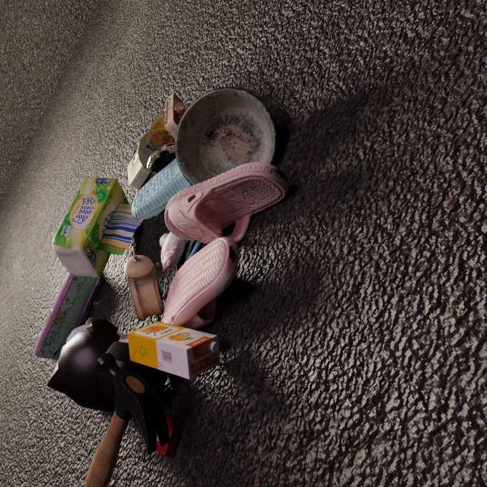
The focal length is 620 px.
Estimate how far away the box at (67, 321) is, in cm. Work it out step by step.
Edges: (85, 276), (48, 359)
Real size parallel to the image plane ≈ 19.7 cm
Size in pixels = √((85 - 48)² + (359 - 276)²) = 91 px
Depth = focal length × real size / size in pixels = 620 × 19.7 / 91 = 134.2 cm
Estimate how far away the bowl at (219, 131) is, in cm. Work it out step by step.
Edges: (176, 136), (275, 136)
Real size parallel to the image plane ≈ 14.6 cm
Size in pixels = 275 - 176 = 99 px
Depth = focal length × real size / size in pixels = 620 × 14.6 / 99 = 91.4 cm
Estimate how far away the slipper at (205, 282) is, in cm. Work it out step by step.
Edges: (224, 237), (180, 326)
Real size parallel to the image plane ≈ 14.0 cm
Size in pixels = √((224 - 180)² + (326 - 237)²) = 99 px
Depth = focal length × real size / size in pixels = 620 × 14.0 / 99 = 87.7 cm
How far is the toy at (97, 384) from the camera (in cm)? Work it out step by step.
Edges: (67, 337), (162, 394)
Real size parallel to the image plane ≈ 16.8 cm
Size in pixels = √((162 - 67)² + (394 - 337)²) = 111 px
Depth = focal length × real size / size in pixels = 620 × 16.8 / 111 = 93.8 cm
